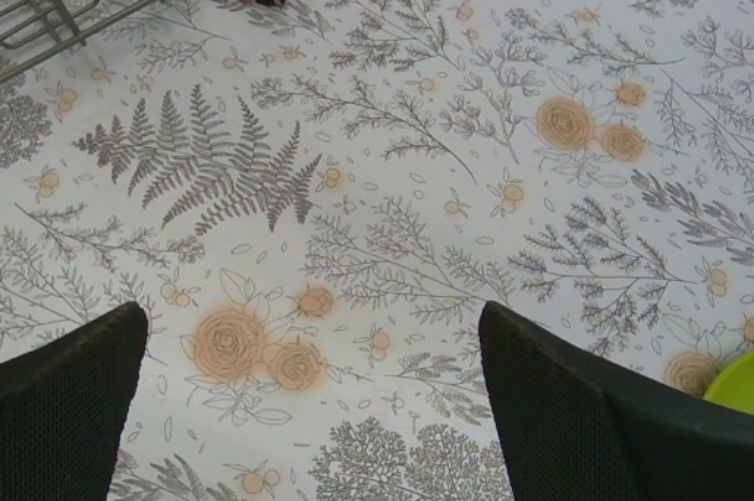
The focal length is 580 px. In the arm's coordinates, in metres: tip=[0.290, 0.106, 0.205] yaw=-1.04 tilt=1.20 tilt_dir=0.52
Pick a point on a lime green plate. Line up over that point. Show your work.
Lime green plate: at (750, 384)
Spot straight below the gripper: (300, 382)
Gap right in the picture ≈ 0.262 m
Gap up in the picture ≈ 0.000 m
Picture right, in the arm's axes = (cos(yaw), sin(yaw)) = (cos(-1.04), sin(-1.04)) = (0.506, -0.862)
Picture up, in the arm's axes = (-sin(yaw), cos(yaw)) = (0.862, 0.506)
Move = gap right × picture right + gap up × picture up = 0.262 × (0.506, -0.862) + 0.000 × (0.862, 0.506) = (0.133, -0.226) m
Goal = tip + move = (0.290, 0.106) + (0.133, -0.226) = (0.423, -0.120) m
Distance to move = √(0.133² + (-0.226)²) = 0.262 m
Lined up before moving (within 0.02 m)? 0.262 ≥ 0.02, so no
